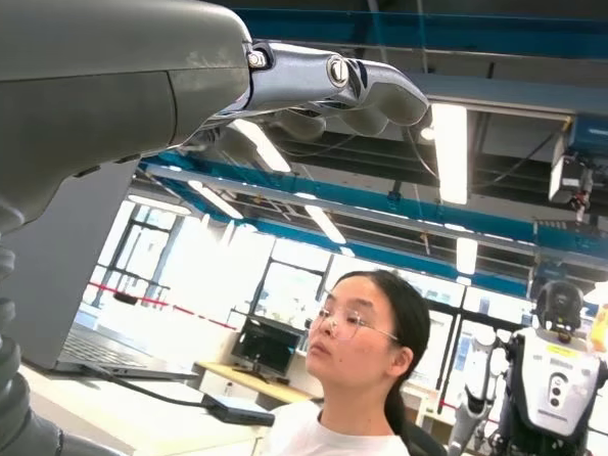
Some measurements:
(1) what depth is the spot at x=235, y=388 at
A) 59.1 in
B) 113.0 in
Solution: B
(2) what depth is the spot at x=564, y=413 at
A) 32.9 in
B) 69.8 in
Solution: B
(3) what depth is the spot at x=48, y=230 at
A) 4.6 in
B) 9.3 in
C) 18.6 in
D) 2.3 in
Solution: C
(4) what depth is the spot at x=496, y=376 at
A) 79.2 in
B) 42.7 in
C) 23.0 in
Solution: A
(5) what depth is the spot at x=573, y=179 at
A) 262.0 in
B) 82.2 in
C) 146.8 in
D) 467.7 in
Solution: B
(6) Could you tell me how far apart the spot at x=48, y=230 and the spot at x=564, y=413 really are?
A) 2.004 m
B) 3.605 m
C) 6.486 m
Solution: A
